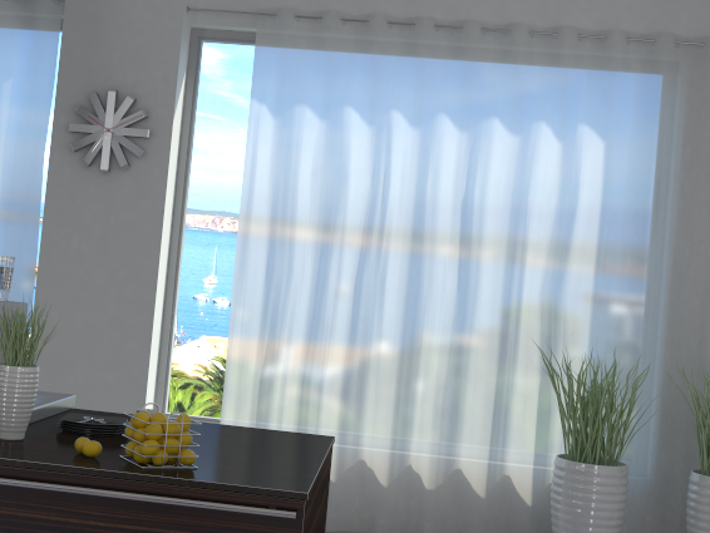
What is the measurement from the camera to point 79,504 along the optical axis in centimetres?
329

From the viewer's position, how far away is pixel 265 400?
670cm

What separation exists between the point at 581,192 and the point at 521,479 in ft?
5.67

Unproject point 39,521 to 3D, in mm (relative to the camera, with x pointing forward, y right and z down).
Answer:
(3293, -941, 760)

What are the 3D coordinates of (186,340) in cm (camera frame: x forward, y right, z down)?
(693, -106, 46)

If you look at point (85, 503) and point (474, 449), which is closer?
point (85, 503)

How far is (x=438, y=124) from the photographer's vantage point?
22.0ft

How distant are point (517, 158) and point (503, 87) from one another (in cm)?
44

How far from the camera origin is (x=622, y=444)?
20.1 ft

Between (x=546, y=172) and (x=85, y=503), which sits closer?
(x=85, y=503)

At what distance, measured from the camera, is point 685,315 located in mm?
6575

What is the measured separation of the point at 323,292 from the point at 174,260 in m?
0.98

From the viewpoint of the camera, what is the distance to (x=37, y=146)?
267 inches

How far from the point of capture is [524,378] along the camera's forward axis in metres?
6.64

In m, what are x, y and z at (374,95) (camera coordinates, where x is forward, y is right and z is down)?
(6.67, 0.12, -1.02)

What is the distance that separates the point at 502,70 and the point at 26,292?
320 centimetres

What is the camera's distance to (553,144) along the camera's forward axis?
6632mm

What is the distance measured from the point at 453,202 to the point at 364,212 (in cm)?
53

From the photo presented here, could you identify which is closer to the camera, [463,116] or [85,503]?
[85,503]

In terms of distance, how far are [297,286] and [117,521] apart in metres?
3.51

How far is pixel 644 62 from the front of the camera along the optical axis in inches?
263
